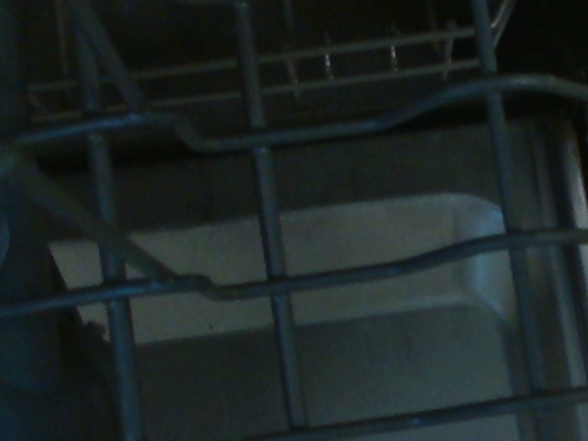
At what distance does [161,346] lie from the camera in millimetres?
547

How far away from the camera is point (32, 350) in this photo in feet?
0.86

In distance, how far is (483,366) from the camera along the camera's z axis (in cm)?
54.0

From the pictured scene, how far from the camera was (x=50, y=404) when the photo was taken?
26.2 cm
